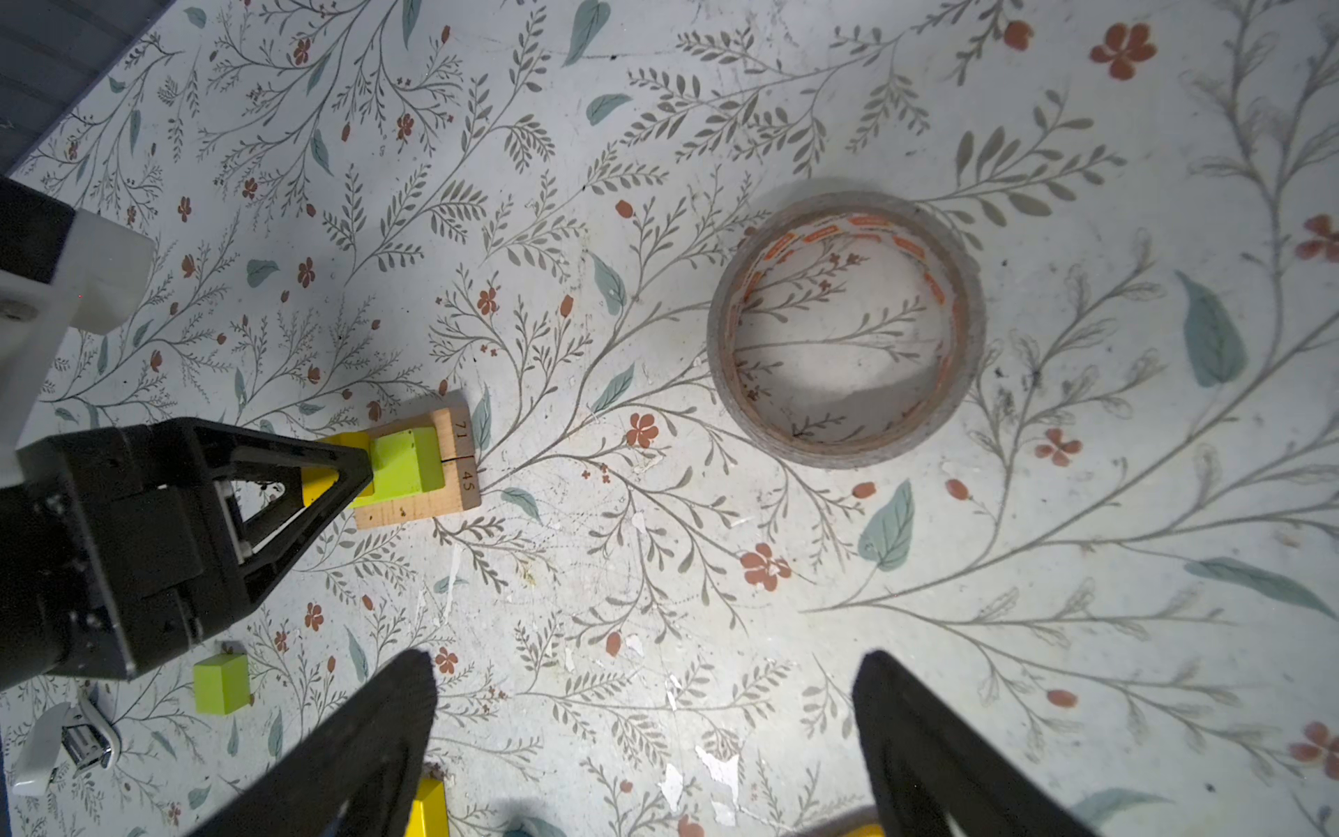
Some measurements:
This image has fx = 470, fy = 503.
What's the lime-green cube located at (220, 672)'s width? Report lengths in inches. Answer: roughly 1.3 in
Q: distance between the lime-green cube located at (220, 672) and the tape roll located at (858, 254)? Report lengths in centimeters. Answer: Around 43.2 cm.
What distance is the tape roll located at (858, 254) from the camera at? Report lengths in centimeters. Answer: I'd say 18.3 cm.
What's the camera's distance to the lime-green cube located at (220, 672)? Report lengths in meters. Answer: 0.300 m.
